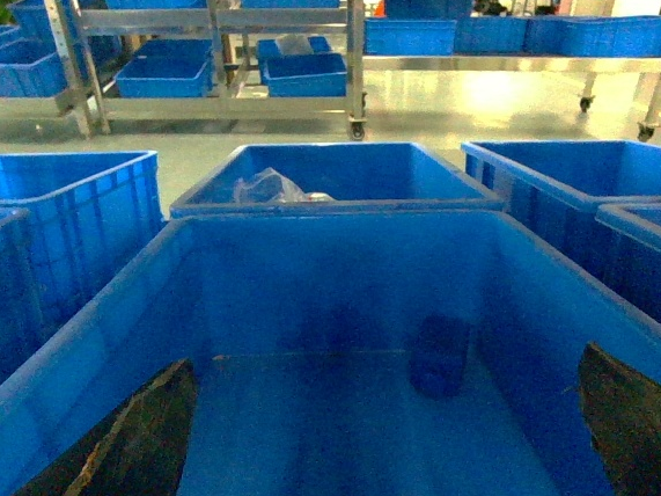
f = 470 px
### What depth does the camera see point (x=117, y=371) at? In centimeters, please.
28.9 cm

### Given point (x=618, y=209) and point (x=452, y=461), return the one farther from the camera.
point (x=618, y=209)

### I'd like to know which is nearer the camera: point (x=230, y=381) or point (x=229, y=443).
point (x=229, y=443)

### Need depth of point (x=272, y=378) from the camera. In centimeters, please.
46.5 cm

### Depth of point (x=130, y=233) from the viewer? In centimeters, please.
77.1 cm

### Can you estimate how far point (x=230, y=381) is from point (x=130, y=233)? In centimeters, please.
41.3 cm

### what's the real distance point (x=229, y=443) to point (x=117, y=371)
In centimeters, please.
14.1 cm

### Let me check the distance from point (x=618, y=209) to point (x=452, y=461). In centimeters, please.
29.1 cm

